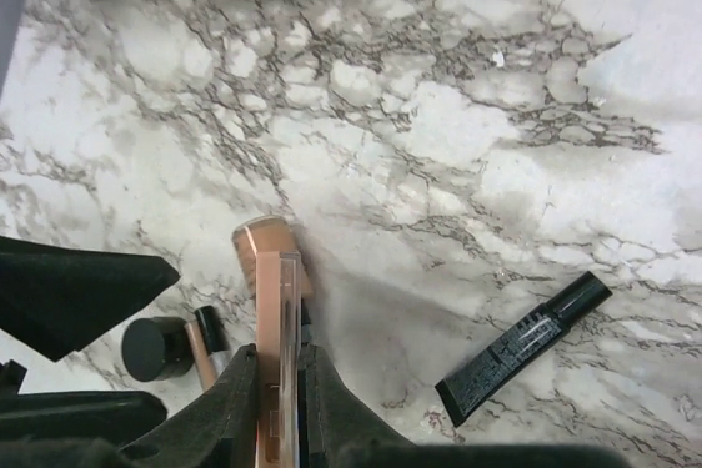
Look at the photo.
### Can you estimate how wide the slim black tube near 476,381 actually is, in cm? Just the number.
1.7

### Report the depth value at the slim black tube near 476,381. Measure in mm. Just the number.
244

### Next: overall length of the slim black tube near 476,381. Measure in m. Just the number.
0.095

